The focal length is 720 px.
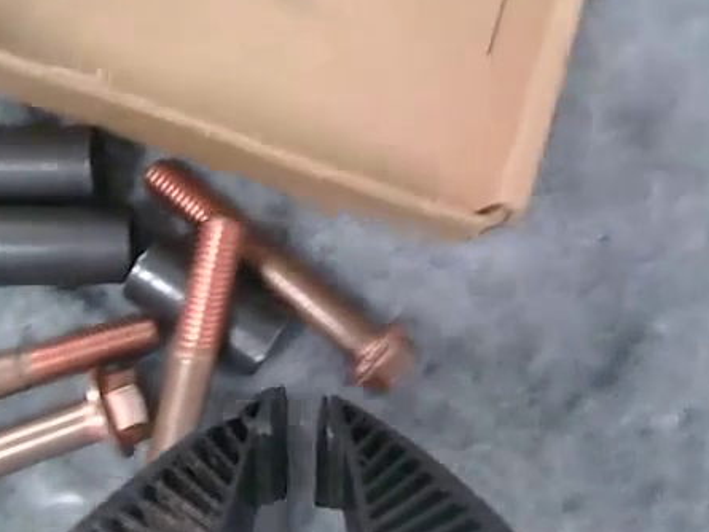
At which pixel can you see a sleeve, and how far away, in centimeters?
[182,287], 16.2 centimeters

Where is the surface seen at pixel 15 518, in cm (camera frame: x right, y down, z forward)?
(-7.8, 5.8, 16.3)

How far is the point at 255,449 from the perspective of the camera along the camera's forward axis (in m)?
0.118

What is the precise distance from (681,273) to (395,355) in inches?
3.33

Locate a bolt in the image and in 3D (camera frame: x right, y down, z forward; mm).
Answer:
(196, 336), at (-34, 15, 153)

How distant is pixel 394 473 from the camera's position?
110 millimetres

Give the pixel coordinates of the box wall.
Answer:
(308, 161)

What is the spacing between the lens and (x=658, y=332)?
193 mm

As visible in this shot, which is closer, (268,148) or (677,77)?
(268,148)

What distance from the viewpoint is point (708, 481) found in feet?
0.620

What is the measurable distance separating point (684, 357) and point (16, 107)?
0.182 metres

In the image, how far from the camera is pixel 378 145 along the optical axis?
186 mm

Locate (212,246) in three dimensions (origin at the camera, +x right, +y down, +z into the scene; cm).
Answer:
(-3.0, -0.4, 15.2)

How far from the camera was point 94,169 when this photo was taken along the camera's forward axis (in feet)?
0.555

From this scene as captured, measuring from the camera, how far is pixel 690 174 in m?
0.200

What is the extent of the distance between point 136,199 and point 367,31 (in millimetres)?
74

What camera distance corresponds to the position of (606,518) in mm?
184
